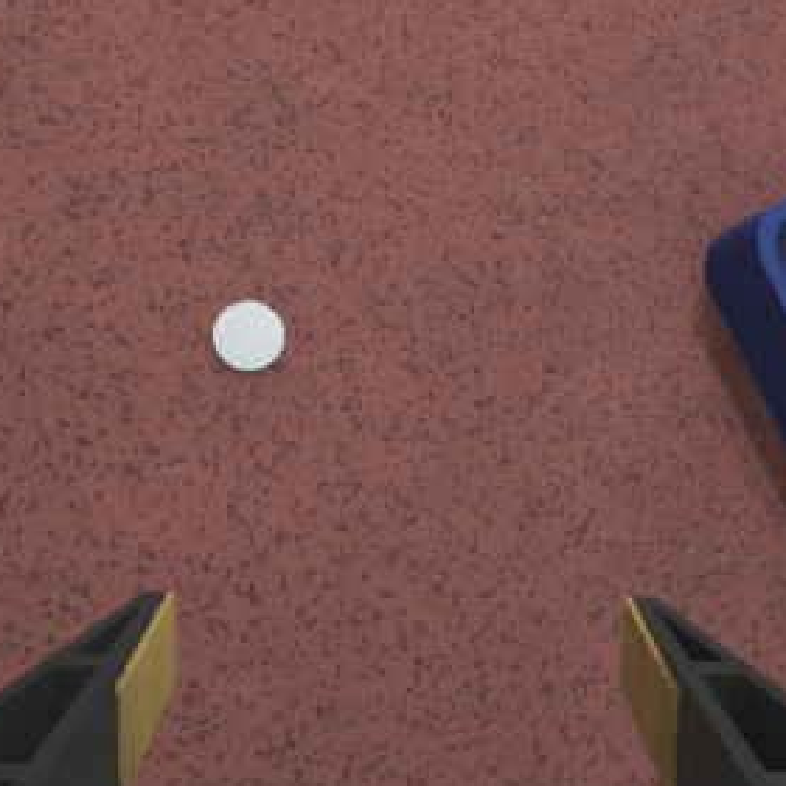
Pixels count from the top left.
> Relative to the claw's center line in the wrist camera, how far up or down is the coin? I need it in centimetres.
Relative to where the jaws point in the wrist view, the coin is 3.0 cm up.
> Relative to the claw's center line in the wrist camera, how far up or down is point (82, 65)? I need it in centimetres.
Relative to where the jaws point in the wrist view, point (82, 65) is 10.5 cm up.
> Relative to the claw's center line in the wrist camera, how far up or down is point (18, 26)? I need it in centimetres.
Relative to where the jaws point in the wrist view, point (18, 26) is 11.6 cm up.
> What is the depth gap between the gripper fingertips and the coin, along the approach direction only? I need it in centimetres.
Along the gripper's pointing direction, the coin lies ahead of the fingertips by 10.3 cm.
